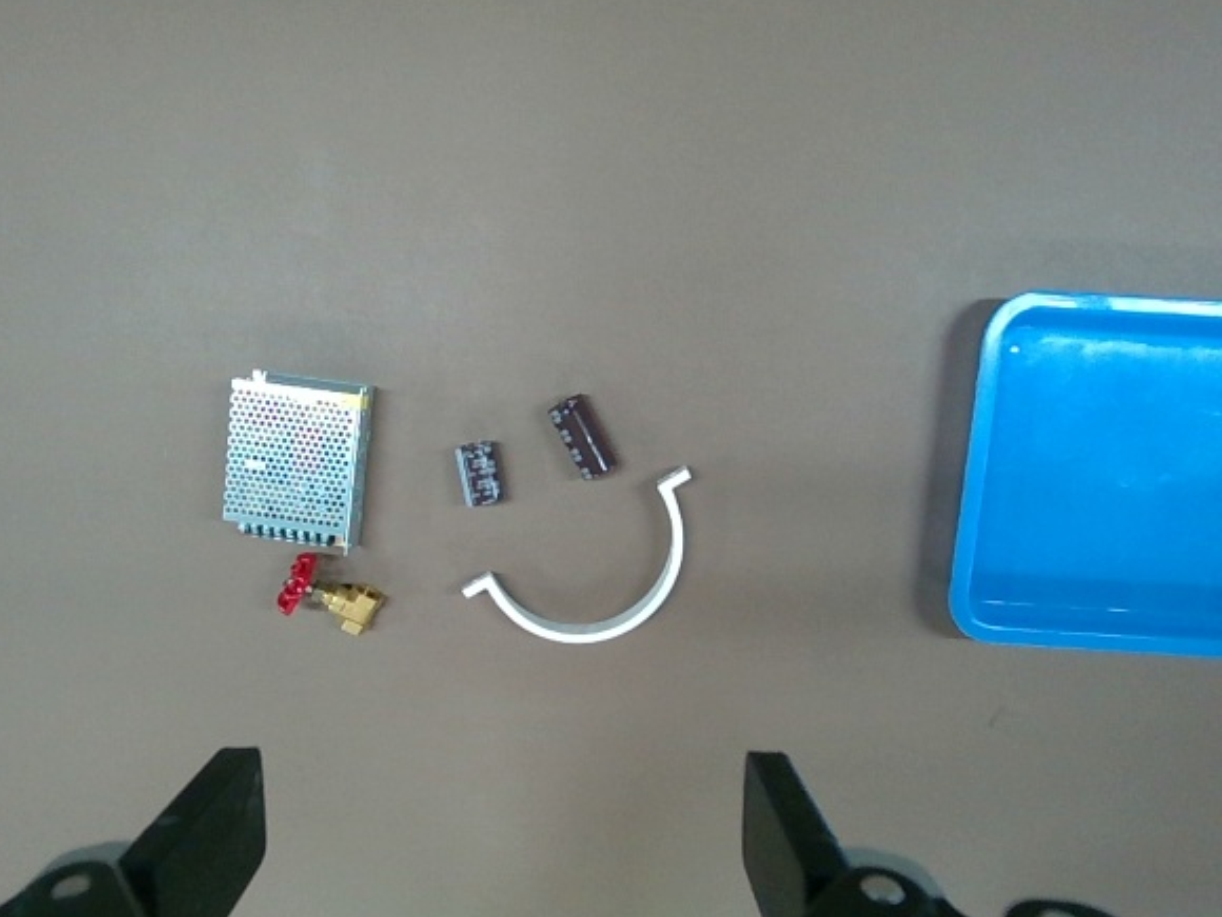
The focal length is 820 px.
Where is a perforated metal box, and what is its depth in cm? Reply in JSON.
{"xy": [298, 426], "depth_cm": 61.2}
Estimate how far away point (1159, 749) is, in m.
0.658
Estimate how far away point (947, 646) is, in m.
0.652
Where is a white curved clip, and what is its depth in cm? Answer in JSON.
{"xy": [601, 631], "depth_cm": 63.9}
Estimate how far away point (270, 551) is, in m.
0.663
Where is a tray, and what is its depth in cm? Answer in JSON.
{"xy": [1088, 540], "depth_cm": 63.2}
